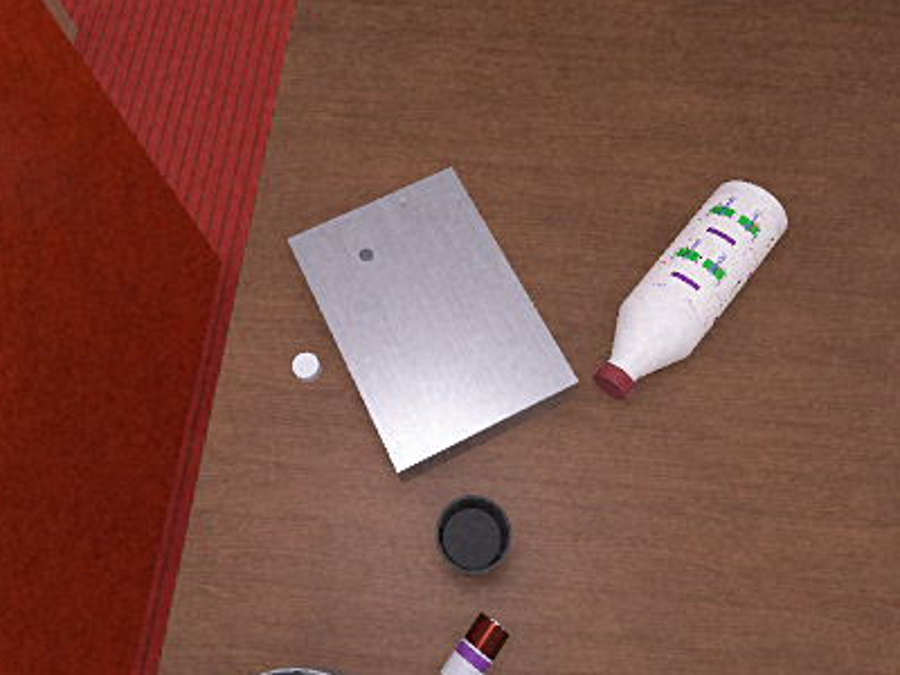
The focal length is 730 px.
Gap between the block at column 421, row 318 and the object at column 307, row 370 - 0.8 inches
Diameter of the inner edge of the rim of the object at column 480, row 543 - 2.0 inches
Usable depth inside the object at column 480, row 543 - 1.5 inches
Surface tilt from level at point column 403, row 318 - 0°
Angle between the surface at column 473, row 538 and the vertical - 90°
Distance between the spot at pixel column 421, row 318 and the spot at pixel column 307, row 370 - 4.3 inches
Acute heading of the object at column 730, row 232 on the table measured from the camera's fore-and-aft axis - 41°
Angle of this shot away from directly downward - 19°
